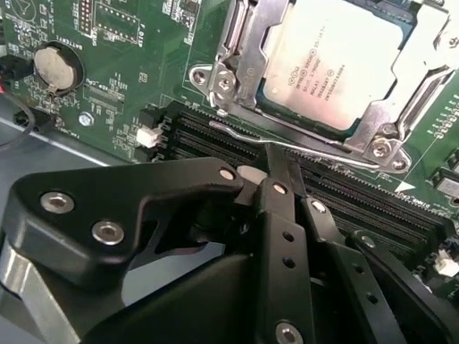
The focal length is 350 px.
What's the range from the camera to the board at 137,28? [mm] Roughly 148 mm.
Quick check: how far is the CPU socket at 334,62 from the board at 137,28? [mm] Roughly 83 mm.
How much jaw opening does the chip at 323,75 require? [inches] Roughly 1.9 in.
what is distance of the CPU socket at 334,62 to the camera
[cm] Roughly 12.9 cm.
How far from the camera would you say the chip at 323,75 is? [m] Roughly 0.133 m.
